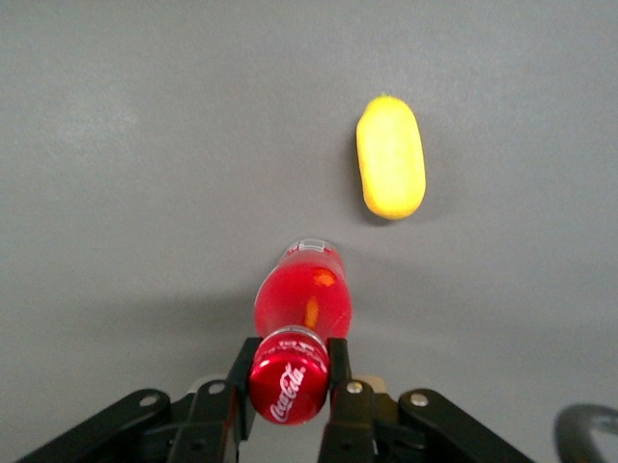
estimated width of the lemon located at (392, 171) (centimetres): 4.6
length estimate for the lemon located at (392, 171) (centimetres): 8.9
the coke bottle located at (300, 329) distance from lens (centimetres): 12.9
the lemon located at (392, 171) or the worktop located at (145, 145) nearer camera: lemon
